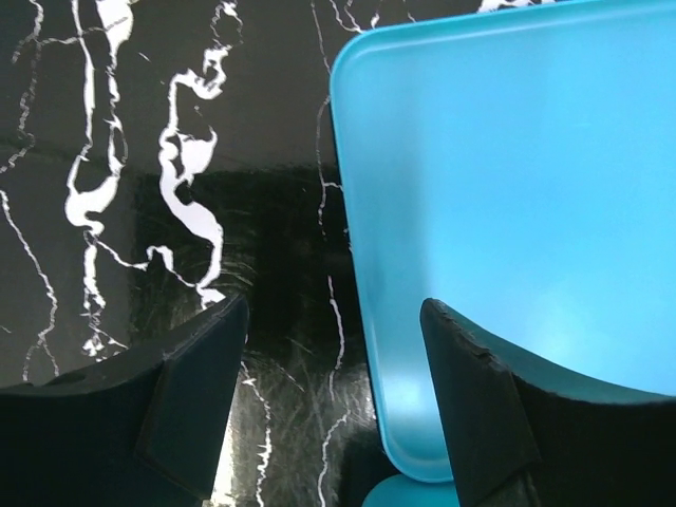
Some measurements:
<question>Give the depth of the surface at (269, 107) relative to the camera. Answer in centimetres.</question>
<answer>~16.8 cm.</answer>
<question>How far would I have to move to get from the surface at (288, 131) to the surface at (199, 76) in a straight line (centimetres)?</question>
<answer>~4.2 cm.</answer>
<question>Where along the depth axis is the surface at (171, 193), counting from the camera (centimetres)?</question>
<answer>~16.9 cm.</answer>
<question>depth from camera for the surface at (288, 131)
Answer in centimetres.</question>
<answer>~16.9 cm.</answer>
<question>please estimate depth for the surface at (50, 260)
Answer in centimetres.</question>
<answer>~17.0 cm.</answer>
